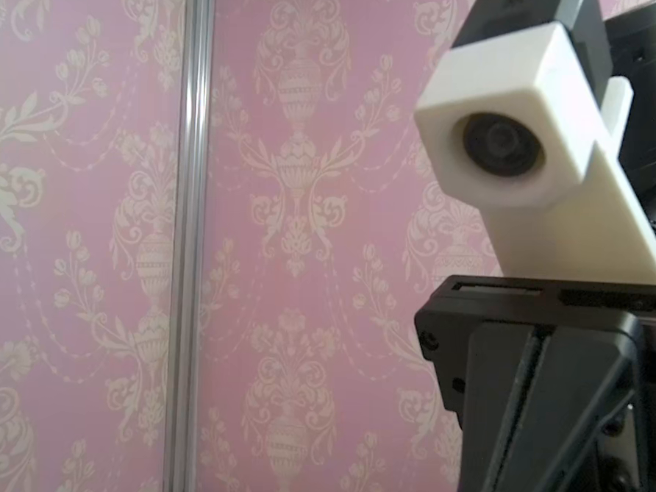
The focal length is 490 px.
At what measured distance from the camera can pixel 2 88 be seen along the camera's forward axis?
0.663 m

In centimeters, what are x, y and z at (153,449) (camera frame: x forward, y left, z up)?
(88.4, 28.4, -32.3)

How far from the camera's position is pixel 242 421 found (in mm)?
877

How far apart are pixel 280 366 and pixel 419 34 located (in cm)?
54.2

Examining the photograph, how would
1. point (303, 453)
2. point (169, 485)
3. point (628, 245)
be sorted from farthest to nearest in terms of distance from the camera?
point (169, 485)
point (303, 453)
point (628, 245)

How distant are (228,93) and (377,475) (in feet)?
2.117

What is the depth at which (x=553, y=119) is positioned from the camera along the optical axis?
102 mm

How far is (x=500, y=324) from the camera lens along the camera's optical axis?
143mm

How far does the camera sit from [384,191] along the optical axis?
30.29 inches

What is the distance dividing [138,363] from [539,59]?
2.797 feet

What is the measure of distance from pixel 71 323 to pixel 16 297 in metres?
0.083

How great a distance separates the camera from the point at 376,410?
76.6 cm

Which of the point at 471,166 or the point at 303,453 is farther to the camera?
the point at 303,453

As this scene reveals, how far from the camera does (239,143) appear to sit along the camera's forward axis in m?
0.893

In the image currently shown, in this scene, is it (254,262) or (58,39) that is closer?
(58,39)

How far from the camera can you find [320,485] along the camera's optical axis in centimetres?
80.6

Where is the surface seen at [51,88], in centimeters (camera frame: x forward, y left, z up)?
(71.3, 34.2, 18.6)

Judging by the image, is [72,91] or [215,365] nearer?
[72,91]

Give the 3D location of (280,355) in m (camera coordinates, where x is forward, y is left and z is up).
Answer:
(0.847, 0.071, -0.172)

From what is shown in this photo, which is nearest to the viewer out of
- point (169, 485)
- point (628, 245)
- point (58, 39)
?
point (628, 245)

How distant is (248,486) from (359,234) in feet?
1.473

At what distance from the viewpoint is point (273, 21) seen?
0.869 meters

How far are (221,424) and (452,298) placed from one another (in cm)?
81.2
